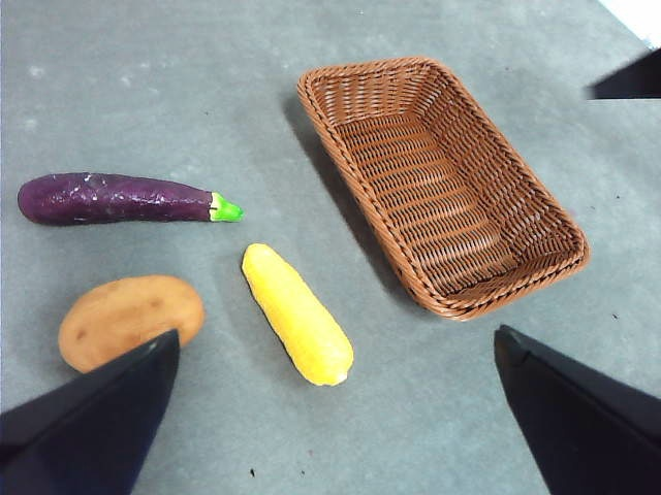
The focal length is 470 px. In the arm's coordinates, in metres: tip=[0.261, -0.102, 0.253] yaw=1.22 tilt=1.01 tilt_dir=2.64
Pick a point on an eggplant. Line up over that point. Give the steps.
Eggplant: pixel (79, 198)
Where the gripper would land: (258, 491)
Gap right in the image ≈ -0.163 m
Gap up in the image ≈ 0.194 m
Image right, in the arm's axes = (cos(yaw), sin(yaw)) = (cos(1.22), sin(1.22)) = (0.344, 0.939)
Image up, in the arm's axes = (-sin(yaw), cos(yaw)) = (-0.939, 0.344)
Move = gap right * image right + gap up * image up = -0.163 * (0.344, 0.939) + 0.194 * (-0.939, 0.344) = (-0.238, -0.086) m
Goal = tip + move = (0.261, -0.102) + (-0.238, -0.086) = (0.023, -0.188) m
Distance to move = sqrt((-0.238)^2 + (-0.086)^2) = 0.253 m
Lined up before moving (within 0.02 m)? 0.253 >= 0.02, so no
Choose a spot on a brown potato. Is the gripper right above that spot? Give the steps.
Brown potato: pixel (122, 314)
Where the gripper would land: (258, 491)
Gap right in the image ≈ -0.104 m
Gap up in the image ≈ 0.092 m
Image right, in the arm's axes = (cos(yaw), sin(yaw)) = (cos(1.22), sin(1.22)) = (0.344, 0.939)
Image up, in the arm's axes = (-sin(yaw), cos(yaw)) = (-0.939, 0.344)
Move = gap right * image right + gap up * image up = -0.104 * (0.344, 0.939) + 0.092 * (-0.939, 0.344) = (-0.122, -0.066) m
Goal = tip + move = (0.261, -0.102) + (-0.122, -0.066) = (0.139, -0.168) m
Distance to move = sqrt((-0.122)^2 + (-0.066)^2) = 0.139 m
Lined up (within 0.02 m)? 0.139 >= 0.02, so no
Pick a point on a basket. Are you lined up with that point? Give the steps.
Basket: pixel (473, 234)
Where the gripper would land: (258, 491)
Gap right in the image ≈ 0.197 m
Gap up in the image ≈ 0.245 m
Image right, in the arm's axes = (cos(yaw), sin(yaw)) = (cos(1.22), sin(1.22)) = (0.344, 0.939)
Image up, in the arm's axes = (-sin(yaw), cos(yaw)) = (-0.939, 0.344)
Move = gap right * image right + gap up * image up = 0.197 * (0.344, 0.939) + 0.245 * (-0.939, 0.344) = (-0.162, 0.269) m
Goal = tip + move = (0.261, -0.102) + (-0.162, 0.269) = (0.099, 0.167) m
Distance to move = sqrt((-0.162)^2 + 0.269^2) = 0.314 m
Lined up (within 0.02 m)? 0.314 >= 0.02, so no
